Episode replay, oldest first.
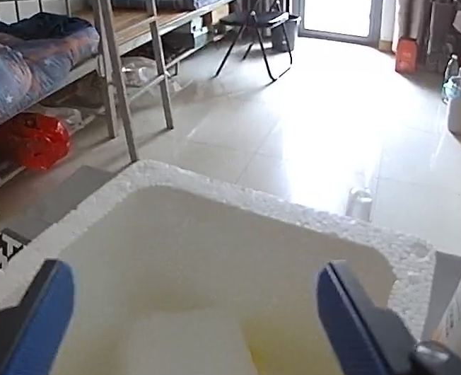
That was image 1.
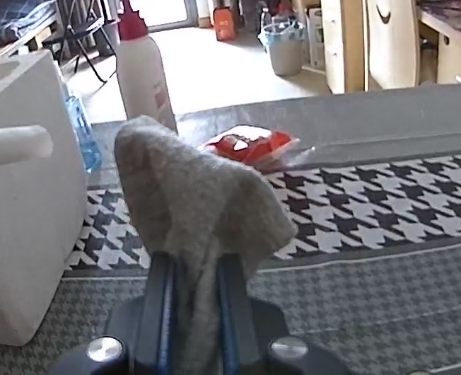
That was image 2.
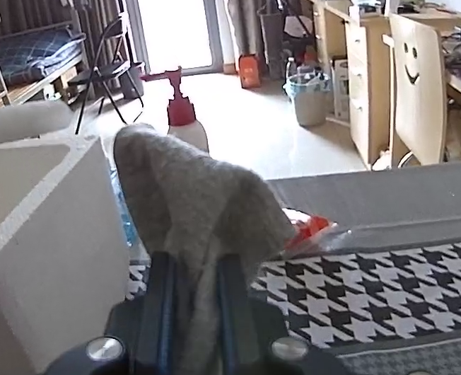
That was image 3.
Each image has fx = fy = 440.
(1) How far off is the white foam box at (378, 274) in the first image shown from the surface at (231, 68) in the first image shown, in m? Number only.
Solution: 3.00
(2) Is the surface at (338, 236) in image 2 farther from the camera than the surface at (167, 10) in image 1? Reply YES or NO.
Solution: NO
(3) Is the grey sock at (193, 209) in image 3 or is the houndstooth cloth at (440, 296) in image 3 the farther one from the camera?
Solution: houndstooth cloth
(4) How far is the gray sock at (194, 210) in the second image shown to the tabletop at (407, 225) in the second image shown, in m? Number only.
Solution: 0.26
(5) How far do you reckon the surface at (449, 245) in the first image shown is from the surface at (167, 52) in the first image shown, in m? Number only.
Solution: 2.20
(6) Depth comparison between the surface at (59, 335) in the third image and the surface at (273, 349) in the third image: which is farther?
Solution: surface at (59, 335) in the third image
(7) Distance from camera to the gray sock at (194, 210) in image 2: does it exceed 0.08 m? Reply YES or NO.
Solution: YES
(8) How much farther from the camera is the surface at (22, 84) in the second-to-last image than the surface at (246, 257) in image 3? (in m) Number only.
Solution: 0.15
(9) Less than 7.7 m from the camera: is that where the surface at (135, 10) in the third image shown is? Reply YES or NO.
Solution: YES
